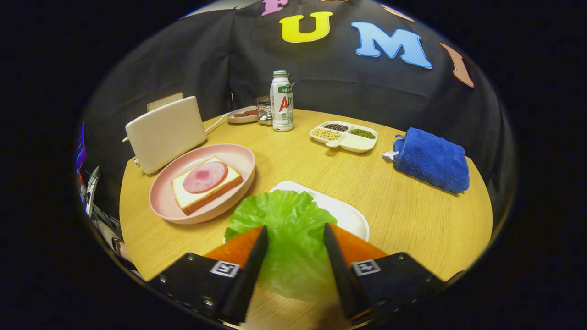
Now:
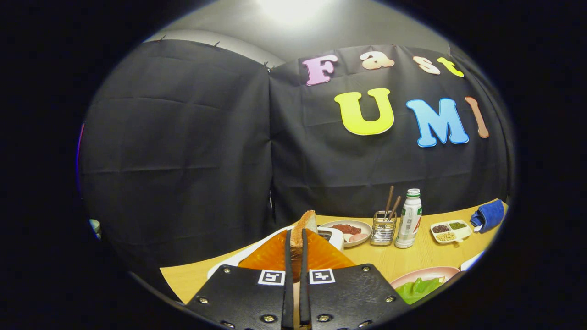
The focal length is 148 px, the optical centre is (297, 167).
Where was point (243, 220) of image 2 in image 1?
hidden
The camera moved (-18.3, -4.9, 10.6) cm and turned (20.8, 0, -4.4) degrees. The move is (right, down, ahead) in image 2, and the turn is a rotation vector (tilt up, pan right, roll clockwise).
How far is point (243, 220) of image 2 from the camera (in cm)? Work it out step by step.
Match in image 1: hidden, so can't triangulate
Estimated depth: about 67.0 cm
